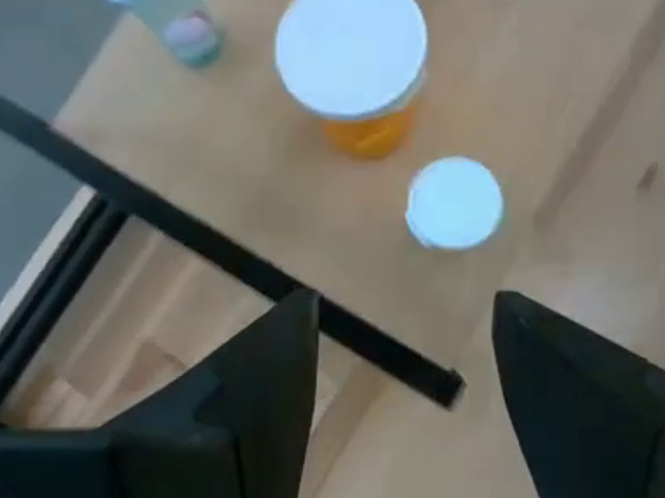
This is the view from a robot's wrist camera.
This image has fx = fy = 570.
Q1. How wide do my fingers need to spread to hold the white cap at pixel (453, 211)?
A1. 2.6 cm

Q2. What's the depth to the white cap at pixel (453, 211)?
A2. 15.7 cm

